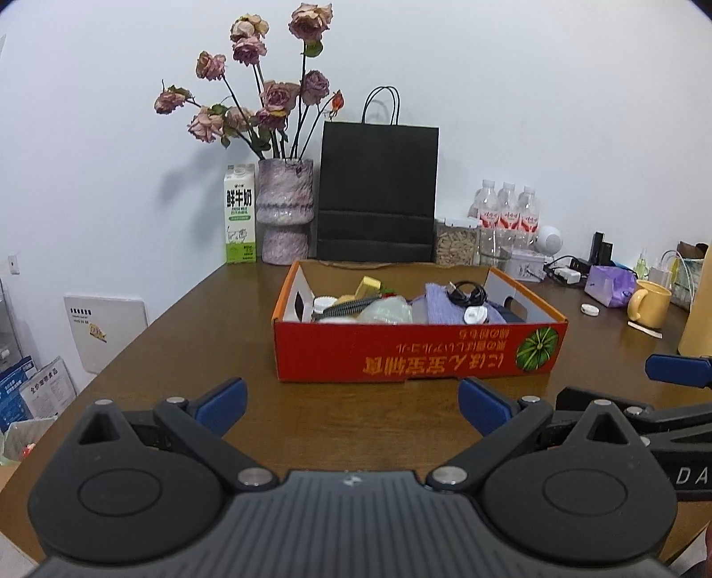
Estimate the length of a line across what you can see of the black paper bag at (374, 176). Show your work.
Physical size ≈ 24.6 cm
Opposite edges: (320, 174), (435, 180)
Size in the image = √((435 - 320)² + (180 - 174)²) = 115 px
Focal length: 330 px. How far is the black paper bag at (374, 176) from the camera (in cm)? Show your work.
Distance from the camera = focal length · physical size / size in the image = 330 · 24.6 / 115 = 70.6 cm
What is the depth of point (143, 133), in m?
0.72
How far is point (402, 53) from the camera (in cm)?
65.7
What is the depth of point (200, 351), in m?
0.38
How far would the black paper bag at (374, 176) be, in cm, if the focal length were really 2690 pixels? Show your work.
Distance from the camera = focal length · physical size / size in the image = 2690 · 24.6 / 115 = 575.4 cm
